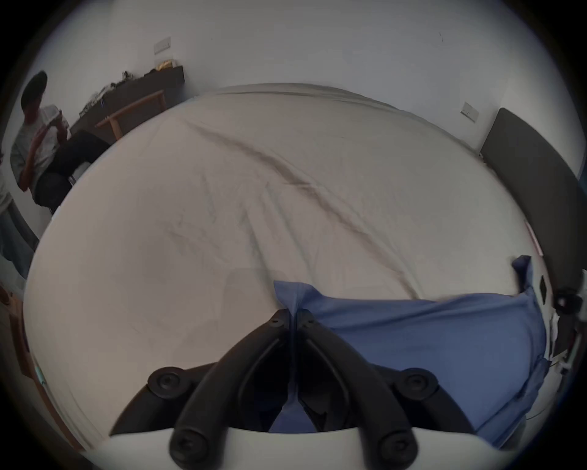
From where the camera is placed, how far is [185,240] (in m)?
0.149

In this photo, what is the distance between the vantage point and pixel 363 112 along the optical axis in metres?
0.488

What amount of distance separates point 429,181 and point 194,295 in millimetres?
394

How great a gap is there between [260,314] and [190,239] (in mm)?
98

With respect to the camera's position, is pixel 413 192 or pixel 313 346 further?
pixel 413 192

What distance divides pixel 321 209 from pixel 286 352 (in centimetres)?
14.1

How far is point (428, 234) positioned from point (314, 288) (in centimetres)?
16.4

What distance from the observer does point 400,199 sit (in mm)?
207

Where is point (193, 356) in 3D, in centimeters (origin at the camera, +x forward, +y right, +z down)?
(9.3, -7.4, 8.9)

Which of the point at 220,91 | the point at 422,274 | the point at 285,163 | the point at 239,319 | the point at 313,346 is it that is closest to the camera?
the point at 313,346

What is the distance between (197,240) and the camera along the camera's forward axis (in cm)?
15.0

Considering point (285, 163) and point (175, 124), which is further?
point (175, 124)

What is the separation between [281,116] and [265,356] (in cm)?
46.0

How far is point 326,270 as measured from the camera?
14.2 centimetres

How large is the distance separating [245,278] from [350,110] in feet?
2.061

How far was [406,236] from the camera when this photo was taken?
171mm

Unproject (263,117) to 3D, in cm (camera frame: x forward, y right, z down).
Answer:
(35.6, -7.5, -28.7)

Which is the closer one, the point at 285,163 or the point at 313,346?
the point at 313,346

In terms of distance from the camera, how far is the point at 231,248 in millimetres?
148

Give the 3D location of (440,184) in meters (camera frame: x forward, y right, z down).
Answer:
(0.259, 0.297, -0.104)

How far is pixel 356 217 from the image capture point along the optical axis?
0.180 m

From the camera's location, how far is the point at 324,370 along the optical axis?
0.199ft

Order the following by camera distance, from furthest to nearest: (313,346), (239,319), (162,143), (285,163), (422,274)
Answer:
(162,143) > (285,163) > (422,274) > (239,319) > (313,346)
